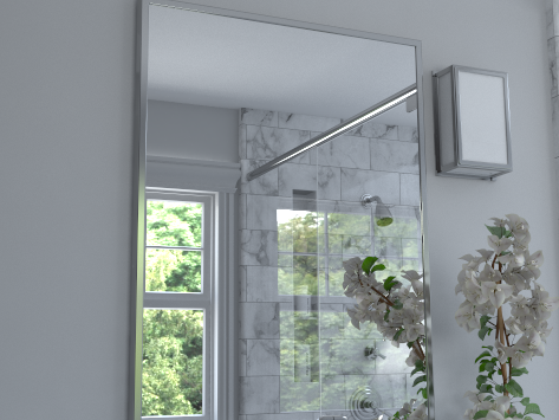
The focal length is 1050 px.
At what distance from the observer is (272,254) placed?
229cm

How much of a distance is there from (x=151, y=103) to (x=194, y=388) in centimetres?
60

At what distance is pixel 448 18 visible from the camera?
262 centimetres

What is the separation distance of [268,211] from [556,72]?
3.01 ft

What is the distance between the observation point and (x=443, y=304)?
2.47m

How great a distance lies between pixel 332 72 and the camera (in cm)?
243

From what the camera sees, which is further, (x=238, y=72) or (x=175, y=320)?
(x=238, y=72)

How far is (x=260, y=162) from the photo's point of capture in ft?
7.60

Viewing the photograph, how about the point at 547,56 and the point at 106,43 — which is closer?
the point at 106,43

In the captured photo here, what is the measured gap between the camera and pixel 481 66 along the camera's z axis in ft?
8.64

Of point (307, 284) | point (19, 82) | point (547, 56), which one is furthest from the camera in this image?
point (547, 56)

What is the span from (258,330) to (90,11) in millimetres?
759

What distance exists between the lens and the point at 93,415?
6.93ft

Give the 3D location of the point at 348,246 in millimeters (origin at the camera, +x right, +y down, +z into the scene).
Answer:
(155, 83, 2364)

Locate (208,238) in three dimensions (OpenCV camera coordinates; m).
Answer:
(-0.15, 0.06, 2.24)

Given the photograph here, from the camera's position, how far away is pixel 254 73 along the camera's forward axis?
2.34 meters

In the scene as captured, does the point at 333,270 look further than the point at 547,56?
No

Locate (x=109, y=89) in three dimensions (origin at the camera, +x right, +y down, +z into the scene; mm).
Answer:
(-352, -252, 2235)

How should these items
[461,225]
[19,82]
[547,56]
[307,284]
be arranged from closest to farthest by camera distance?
[19,82], [307,284], [461,225], [547,56]

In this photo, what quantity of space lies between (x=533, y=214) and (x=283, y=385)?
0.82 meters

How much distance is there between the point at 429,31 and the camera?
259 centimetres

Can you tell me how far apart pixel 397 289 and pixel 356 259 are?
0.40 feet

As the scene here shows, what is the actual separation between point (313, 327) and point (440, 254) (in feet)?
1.29
